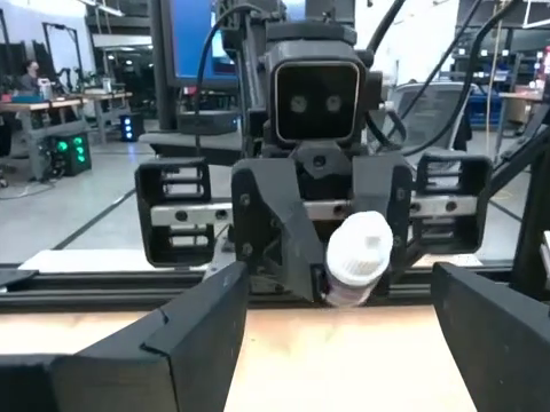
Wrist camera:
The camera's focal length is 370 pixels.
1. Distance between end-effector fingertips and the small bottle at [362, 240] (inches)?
0.6 in.
